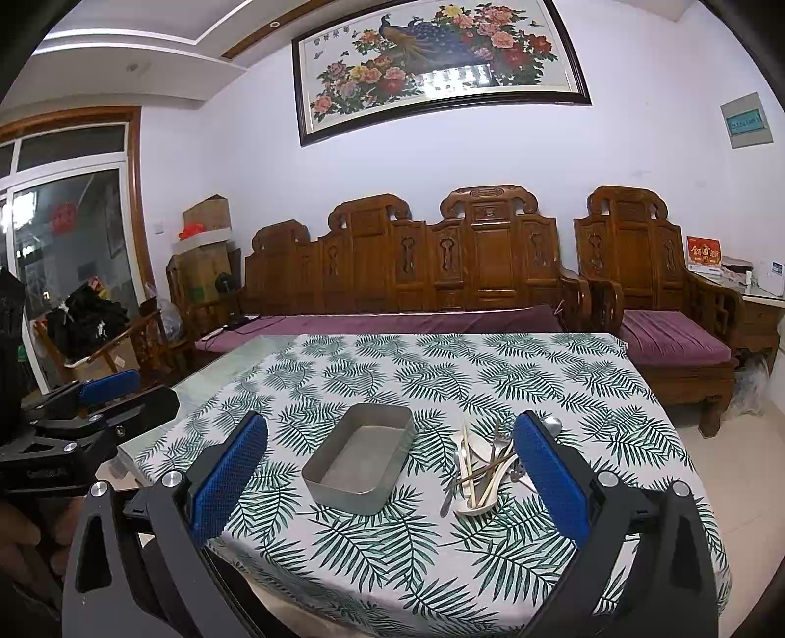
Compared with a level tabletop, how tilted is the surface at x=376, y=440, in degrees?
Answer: 1
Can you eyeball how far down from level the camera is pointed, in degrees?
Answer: 17
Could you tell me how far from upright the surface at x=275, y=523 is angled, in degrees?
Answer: 90
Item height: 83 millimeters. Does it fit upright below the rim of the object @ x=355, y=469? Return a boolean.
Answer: false
